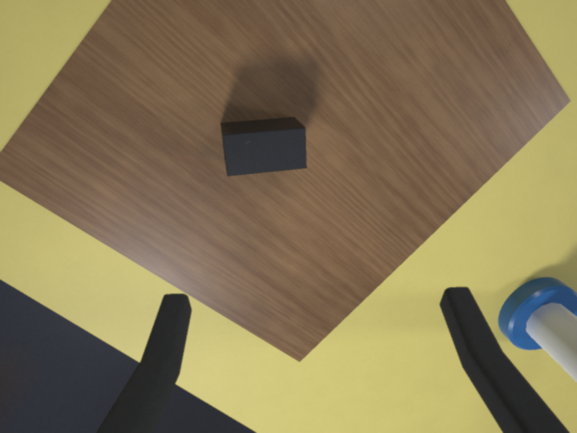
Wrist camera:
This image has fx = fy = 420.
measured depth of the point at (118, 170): 335 mm
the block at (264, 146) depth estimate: 305 mm
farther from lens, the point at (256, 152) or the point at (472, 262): The point at (472, 262)
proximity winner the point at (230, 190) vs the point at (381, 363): The point at (230, 190)
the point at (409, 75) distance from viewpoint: 348 mm
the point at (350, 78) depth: 340 mm
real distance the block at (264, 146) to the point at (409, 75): 143 mm
